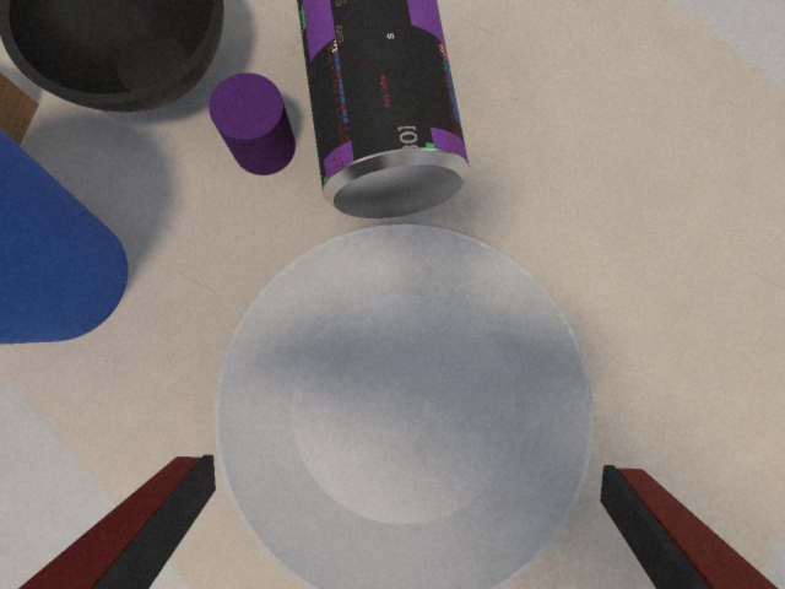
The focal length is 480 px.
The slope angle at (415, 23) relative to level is 28 deg.
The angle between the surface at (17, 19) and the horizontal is 76 deg.
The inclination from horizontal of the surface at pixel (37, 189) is 83 deg.
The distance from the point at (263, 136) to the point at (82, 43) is 4.6 in.
